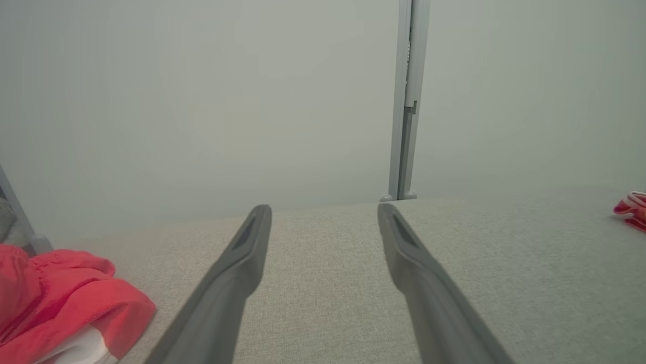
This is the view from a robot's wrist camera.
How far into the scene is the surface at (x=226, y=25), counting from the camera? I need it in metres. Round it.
0.57 m
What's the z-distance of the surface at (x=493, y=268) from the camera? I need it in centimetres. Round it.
29 cm
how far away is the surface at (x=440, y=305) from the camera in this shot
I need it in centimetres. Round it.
6 cm
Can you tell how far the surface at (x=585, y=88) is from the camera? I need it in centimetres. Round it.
72 cm
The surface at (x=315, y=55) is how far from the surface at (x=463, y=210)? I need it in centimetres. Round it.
46 cm
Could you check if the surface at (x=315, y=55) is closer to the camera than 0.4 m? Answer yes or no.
No
